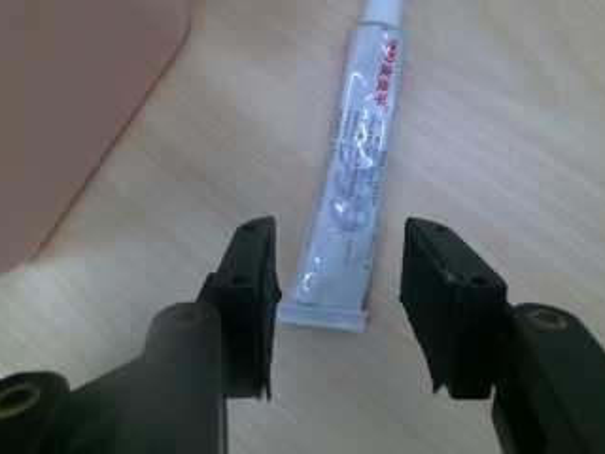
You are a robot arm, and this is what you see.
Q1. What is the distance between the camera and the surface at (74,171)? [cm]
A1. approx. 16.2 cm

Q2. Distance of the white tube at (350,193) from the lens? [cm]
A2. approx. 14.9 cm

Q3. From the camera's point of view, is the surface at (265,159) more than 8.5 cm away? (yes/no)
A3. yes

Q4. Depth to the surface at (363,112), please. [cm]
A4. approx. 14.5 cm

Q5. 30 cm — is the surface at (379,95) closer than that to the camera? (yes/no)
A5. yes

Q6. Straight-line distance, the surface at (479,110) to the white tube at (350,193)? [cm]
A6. approx. 6.0 cm

